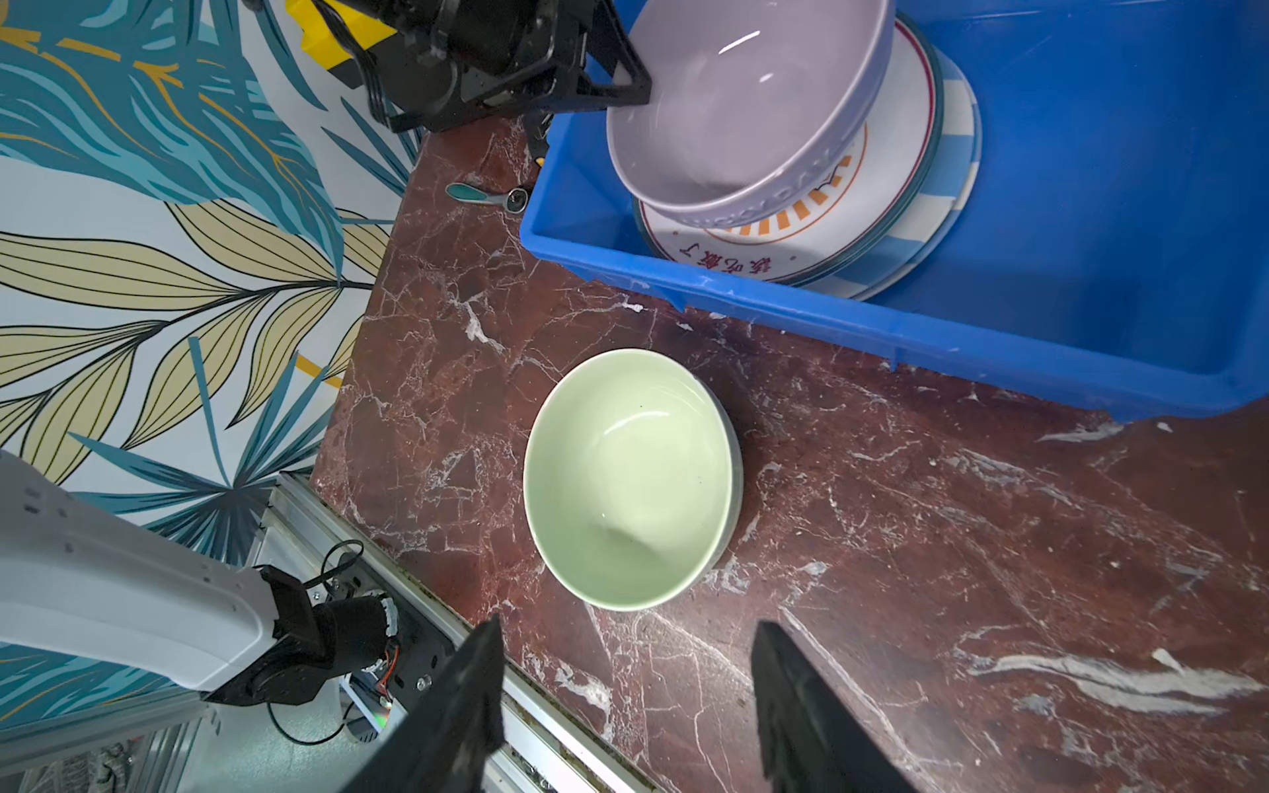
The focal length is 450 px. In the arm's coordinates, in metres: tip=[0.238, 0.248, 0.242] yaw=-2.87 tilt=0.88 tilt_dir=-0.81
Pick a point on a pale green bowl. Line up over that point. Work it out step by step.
Pale green bowl: at (629, 474)
Where the gripper would land: (796, 563)
Error right in the image ≈ -0.119 m
Error up in the image ≈ 0.060 m
Image right, in the arm's axes = (cos(yaw), sin(yaw)) = (cos(-2.87), sin(-2.87)) = (-0.963, -0.268)
Image up, in the arm's axes = (-sin(yaw), cos(yaw)) = (0.268, -0.963)
Move = error right × image right + error up × image up = -0.119 × (-0.963, -0.268) + 0.060 × (0.268, -0.963) = (0.131, -0.026) m
Goal = tip + move = (0.238, 0.248) + (0.131, -0.026) = (0.369, 0.222) m
Length of the move = √(0.131² + (-0.026)²) = 0.134 m
Lined up before moving (within 0.02 m)? 0.134 ≥ 0.02, so no
